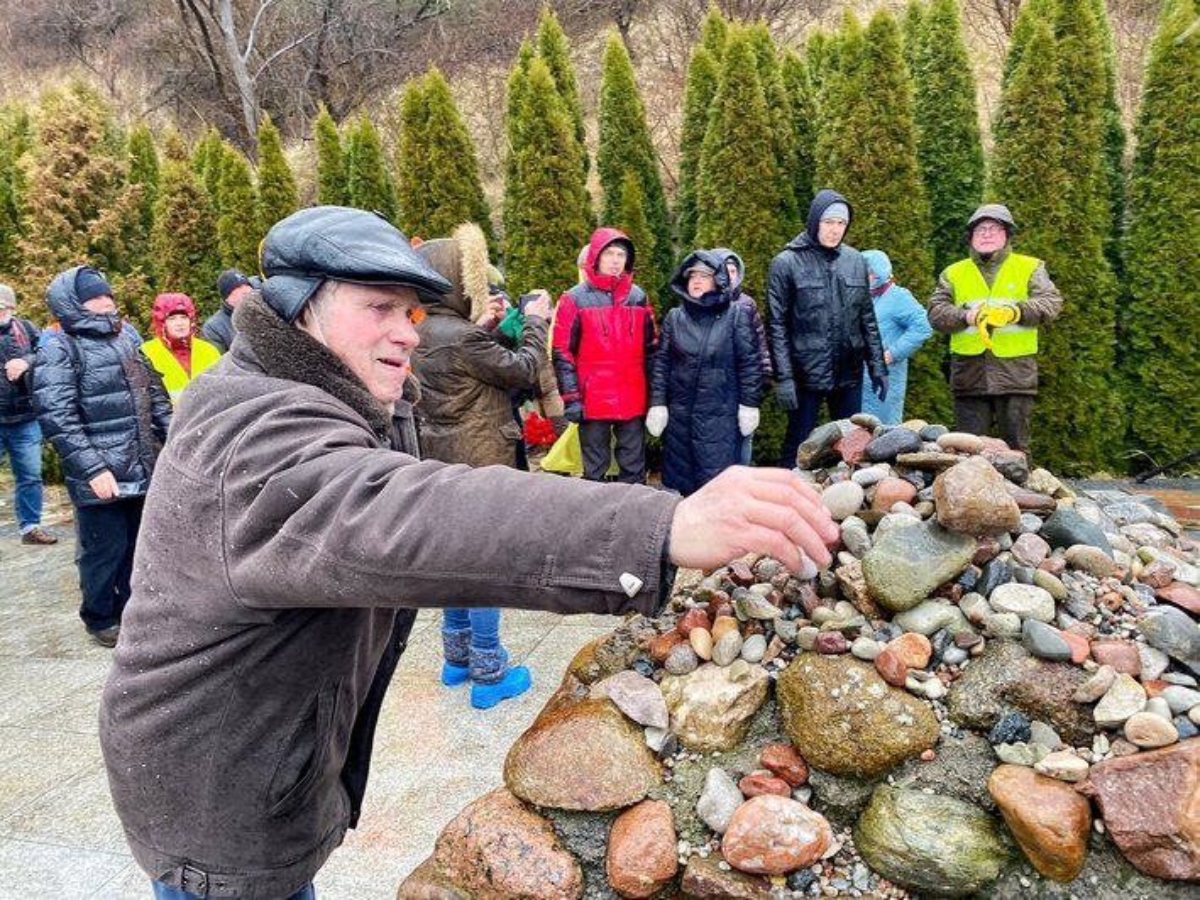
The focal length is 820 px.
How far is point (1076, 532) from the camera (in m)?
2.81
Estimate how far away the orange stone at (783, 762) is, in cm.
236.3
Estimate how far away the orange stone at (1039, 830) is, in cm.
206.8
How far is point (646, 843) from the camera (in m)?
2.27
